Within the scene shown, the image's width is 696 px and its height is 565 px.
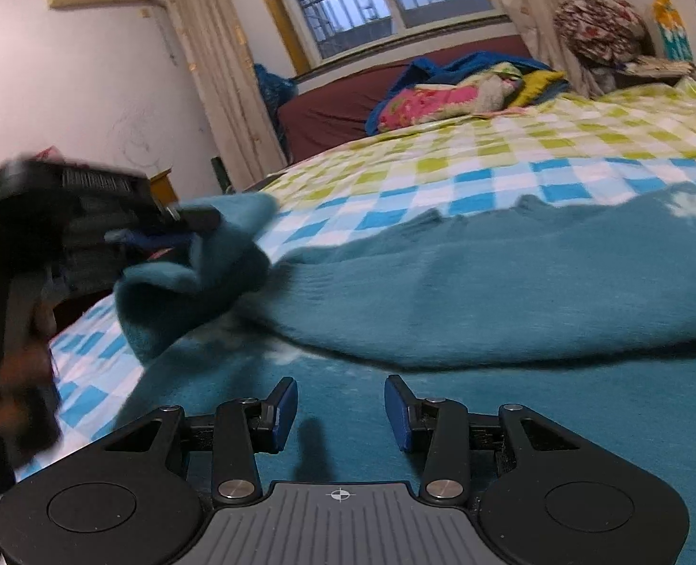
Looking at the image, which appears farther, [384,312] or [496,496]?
[384,312]

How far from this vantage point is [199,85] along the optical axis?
1.992m

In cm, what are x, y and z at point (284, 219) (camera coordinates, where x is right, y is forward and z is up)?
(-10.8, 59.4, 10.9)

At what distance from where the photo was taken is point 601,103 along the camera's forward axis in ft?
2.242

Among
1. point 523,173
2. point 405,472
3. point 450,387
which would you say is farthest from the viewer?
point 523,173

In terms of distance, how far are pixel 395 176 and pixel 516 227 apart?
0.346m

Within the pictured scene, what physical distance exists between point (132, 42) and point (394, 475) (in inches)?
105.75

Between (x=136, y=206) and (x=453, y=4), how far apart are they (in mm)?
2435

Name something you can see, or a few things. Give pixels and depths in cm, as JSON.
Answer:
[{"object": "checked bed cover", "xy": [484, 171], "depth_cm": 46.3}, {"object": "sleeve", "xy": [208, 276], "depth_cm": 21.4}, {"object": "teal knitted sweater", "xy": [508, 304], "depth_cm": 19.4}]

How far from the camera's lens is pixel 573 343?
138 mm

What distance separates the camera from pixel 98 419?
0.814ft

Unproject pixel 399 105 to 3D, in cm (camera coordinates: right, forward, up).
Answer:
(26.2, 163.3, 89.9)

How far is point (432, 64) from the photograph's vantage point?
1.566m

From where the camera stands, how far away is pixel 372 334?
205 mm

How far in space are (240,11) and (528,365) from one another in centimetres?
275.2

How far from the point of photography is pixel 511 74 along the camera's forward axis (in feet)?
4.396

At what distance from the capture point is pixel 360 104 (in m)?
1.912

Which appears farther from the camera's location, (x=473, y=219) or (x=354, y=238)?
(x=354, y=238)
